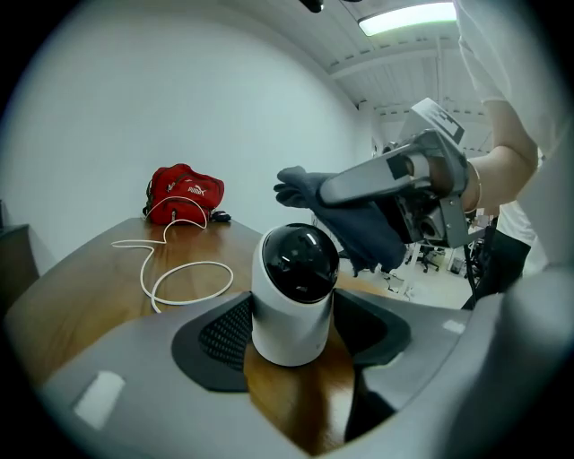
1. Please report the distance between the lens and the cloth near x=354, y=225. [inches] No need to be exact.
4 in
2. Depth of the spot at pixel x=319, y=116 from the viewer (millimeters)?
1286 mm
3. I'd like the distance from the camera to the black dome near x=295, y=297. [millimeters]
71 mm
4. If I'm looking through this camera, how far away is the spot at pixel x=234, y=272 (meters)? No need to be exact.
0.23 m
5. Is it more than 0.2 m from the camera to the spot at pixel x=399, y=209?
nope
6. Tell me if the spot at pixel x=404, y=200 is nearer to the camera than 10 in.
yep
